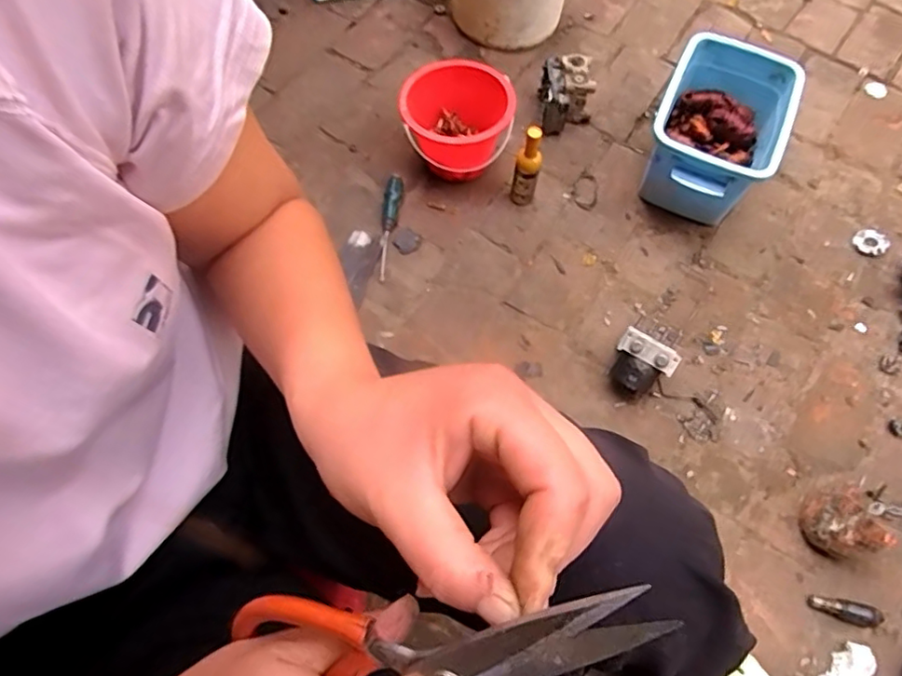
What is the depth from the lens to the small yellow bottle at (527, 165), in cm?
96.0
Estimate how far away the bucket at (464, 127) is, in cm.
100.6
